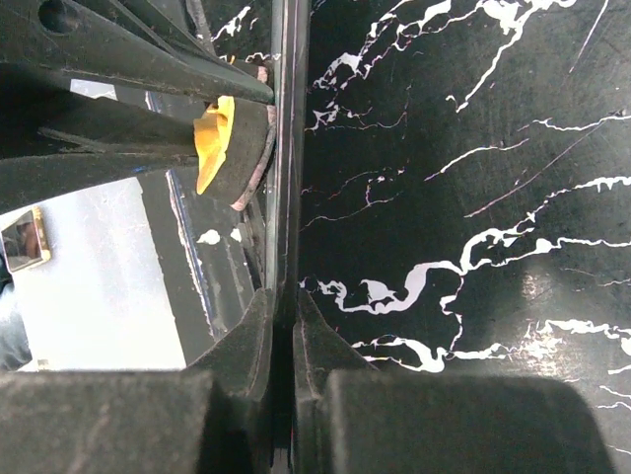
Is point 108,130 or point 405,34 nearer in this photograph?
point 108,130

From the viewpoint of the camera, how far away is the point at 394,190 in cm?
25.4

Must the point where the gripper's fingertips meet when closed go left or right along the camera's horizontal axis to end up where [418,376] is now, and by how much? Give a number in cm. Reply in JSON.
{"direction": "right", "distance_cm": 1.9}

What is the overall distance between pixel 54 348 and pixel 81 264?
196 millimetres

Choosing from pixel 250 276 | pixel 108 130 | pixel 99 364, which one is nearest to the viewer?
pixel 108 130

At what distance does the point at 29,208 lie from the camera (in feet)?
1.930

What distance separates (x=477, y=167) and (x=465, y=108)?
0.101ft

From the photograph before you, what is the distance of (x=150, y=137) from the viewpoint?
14.8 cm

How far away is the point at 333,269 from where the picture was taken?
0.945ft

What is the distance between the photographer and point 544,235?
0.211 meters

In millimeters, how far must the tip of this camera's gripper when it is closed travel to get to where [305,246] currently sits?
153

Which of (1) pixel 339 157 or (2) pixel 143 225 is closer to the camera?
(1) pixel 339 157

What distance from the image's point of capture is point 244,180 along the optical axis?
0.138 meters

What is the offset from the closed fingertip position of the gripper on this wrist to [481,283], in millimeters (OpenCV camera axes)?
(99, 4, 83)

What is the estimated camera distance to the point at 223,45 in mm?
322

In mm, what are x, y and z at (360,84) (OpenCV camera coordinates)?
(26, -91, 258)

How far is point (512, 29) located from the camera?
20.7 cm

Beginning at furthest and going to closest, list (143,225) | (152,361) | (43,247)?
1. (43,247)
2. (152,361)
3. (143,225)

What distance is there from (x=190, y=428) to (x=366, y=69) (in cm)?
25.1

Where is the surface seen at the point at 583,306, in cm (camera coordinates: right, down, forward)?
(12.4, 3.2, 20.5)

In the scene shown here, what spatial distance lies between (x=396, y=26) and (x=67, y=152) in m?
0.189

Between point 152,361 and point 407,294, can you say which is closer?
point 407,294

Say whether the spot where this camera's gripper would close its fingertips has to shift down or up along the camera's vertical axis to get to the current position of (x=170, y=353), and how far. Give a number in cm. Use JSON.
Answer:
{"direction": "down", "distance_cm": 9.8}

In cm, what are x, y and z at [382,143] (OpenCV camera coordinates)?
(3.9, -5.5, 25.5)

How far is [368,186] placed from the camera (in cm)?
26.5

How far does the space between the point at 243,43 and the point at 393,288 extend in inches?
8.06

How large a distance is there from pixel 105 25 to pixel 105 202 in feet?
1.302
